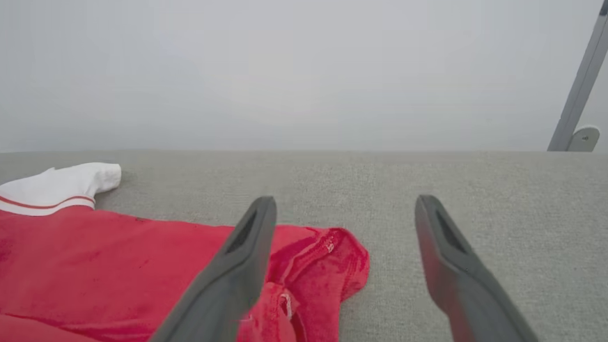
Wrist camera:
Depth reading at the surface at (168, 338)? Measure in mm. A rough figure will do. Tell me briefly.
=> About 64 mm.
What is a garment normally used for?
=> Wearing on the body.
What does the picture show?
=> A red garment with a white part lies on a grey surface in front of a pale wall, with two dark gripper fingers in the foreground.
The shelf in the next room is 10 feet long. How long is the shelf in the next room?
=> The shelf in the next room is 10 feet long.
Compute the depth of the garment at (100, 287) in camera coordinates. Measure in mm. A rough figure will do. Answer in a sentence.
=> It's roughly 276 mm from the lens.
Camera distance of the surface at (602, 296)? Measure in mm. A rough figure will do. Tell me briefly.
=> Approximately 218 mm.
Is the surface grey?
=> Yes, it's grey.
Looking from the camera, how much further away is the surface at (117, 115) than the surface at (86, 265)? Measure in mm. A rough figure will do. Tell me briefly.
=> Roughly 325 mm farther from the camera.
